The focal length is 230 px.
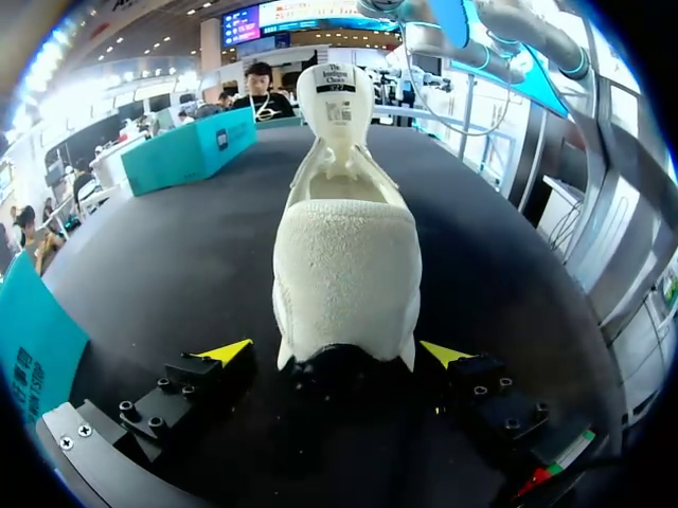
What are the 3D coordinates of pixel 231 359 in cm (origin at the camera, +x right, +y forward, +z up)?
(-4.4, 7.8, -4.1)

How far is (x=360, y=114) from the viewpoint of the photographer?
0.501 feet

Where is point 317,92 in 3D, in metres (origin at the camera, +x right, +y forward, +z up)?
(-0.016, 0.146, 0.136)

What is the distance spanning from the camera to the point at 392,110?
1.745 m

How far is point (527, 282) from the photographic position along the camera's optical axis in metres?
0.193

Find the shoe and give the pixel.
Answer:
(344, 243)

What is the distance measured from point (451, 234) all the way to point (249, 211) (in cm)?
28.1

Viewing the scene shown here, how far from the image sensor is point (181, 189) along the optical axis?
0.396 m

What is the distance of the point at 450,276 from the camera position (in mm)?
205

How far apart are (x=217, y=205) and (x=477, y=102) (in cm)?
431.8

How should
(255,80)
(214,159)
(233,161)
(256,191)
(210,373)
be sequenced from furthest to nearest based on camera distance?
1. (255,80)
2. (233,161)
3. (214,159)
4. (256,191)
5. (210,373)

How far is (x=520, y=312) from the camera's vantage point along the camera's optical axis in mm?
165

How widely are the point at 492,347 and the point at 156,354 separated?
0.290 metres

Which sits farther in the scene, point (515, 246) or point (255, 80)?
point (255, 80)

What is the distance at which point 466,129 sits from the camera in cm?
120.1

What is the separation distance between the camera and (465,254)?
9.04 inches

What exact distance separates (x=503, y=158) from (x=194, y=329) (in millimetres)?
3276

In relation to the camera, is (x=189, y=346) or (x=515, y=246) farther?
(x=515, y=246)
